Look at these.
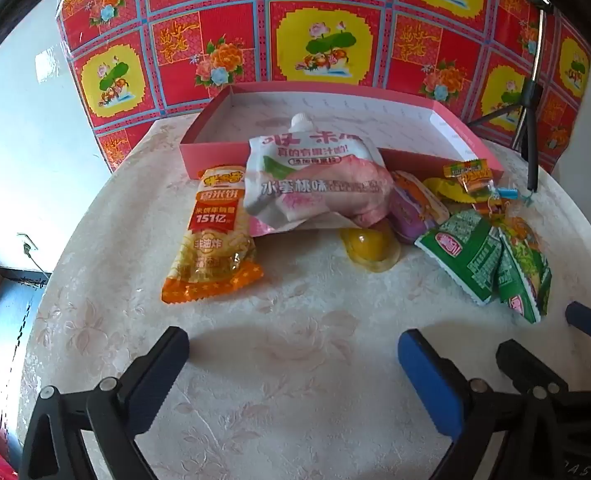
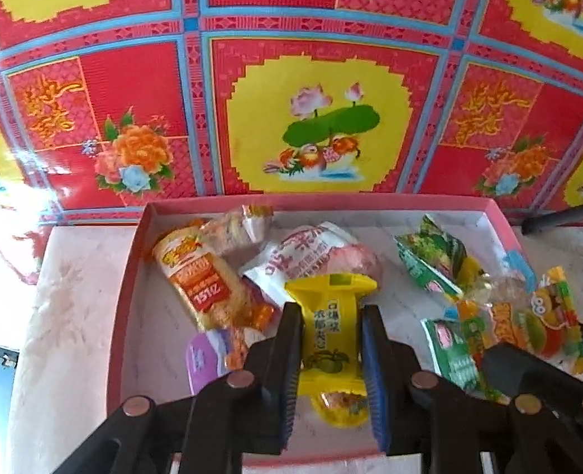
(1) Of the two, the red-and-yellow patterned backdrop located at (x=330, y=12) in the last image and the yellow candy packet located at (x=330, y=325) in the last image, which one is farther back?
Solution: The red-and-yellow patterned backdrop, by depth.
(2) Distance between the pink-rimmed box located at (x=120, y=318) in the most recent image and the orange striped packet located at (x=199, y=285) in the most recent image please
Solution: Close to 5 centimetres.
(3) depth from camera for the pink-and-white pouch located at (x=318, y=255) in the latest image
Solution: About 22 centimetres.
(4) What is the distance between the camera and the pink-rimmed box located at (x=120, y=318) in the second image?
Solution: Estimated at 18 centimetres.
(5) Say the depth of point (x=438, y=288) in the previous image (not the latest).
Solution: Somewhere near 13 centimetres.
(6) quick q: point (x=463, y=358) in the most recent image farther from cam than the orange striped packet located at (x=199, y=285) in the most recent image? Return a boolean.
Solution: False
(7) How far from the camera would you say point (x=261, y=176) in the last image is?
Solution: It's 23 centimetres away.
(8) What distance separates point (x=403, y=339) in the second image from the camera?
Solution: Estimated at 21 centimetres.
